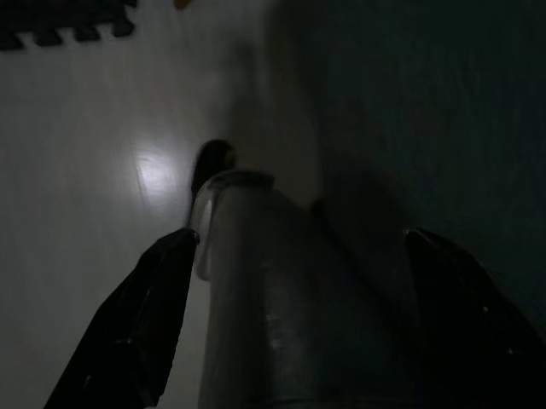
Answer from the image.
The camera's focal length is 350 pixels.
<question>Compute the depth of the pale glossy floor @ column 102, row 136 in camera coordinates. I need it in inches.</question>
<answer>21.9 inches</answer>
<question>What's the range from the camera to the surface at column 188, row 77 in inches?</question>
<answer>22.0 inches</answer>
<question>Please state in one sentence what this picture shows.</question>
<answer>The picture shows a dim, blurry view past two dark gripper fingers toward a greyish object, with a pale, shiny floor beyond it.</answer>
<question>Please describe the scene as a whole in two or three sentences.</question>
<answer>The scene is very dark and somewhat blurred, with a black gripper finger on each side of the lower part of the view. Between them is a greyish form that is difficult to identify, and a pale floor to the left reflects a bright spot of light. The right side is a dark greenish area, and part of a dark edge with interlocking tabs is visible at the top left.</answer>
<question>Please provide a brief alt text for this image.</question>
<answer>Dim gripper view above a pale floor</answer>
